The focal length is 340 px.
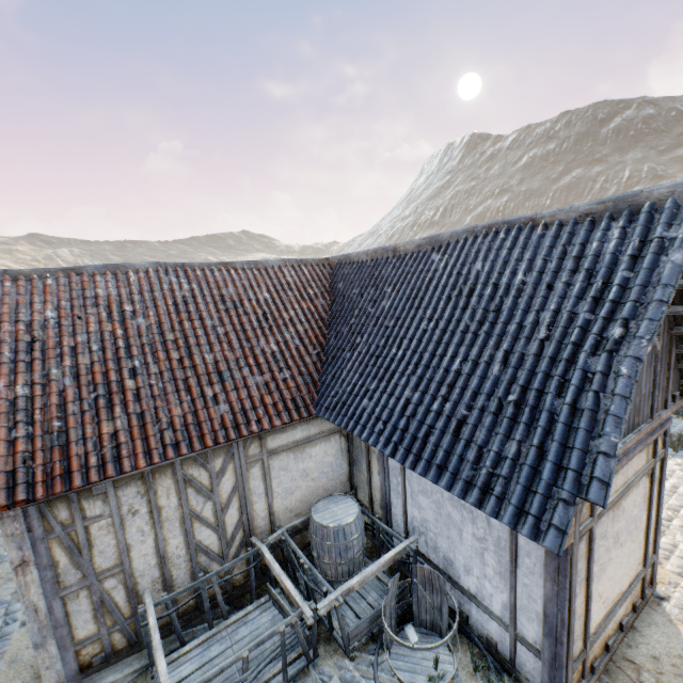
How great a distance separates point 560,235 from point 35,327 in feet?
26.7

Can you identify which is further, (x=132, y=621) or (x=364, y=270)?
(x=364, y=270)

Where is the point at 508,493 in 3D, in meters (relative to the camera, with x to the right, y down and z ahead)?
(1.65, 1.50, 3.37)

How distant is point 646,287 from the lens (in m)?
3.44

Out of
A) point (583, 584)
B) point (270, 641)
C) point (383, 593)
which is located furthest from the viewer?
point (383, 593)

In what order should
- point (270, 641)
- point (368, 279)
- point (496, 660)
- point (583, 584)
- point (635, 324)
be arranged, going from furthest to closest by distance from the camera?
1. point (368, 279)
2. point (270, 641)
3. point (496, 660)
4. point (583, 584)
5. point (635, 324)

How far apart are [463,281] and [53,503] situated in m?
6.55

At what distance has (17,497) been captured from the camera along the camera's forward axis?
421 cm

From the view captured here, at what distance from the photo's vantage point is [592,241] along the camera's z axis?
416 cm

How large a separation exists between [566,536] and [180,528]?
531 centimetres

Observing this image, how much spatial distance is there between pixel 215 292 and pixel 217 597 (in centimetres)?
556

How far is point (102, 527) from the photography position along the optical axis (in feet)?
15.9

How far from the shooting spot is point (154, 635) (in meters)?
4.38

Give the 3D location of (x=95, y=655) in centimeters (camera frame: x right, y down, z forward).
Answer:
(-358, 457, 497)

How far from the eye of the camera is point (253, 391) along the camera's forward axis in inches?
246

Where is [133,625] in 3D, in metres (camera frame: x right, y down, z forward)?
(-3.17, 4.34, 5.21)

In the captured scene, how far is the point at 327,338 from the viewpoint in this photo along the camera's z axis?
770 centimetres

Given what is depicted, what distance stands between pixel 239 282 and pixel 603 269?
6.78 metres

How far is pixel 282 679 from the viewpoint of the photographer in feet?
15.2

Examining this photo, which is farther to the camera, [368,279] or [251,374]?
[368,279]

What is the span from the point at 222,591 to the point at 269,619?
102 cm

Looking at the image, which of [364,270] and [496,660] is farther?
[364,270]

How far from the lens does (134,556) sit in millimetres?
5121
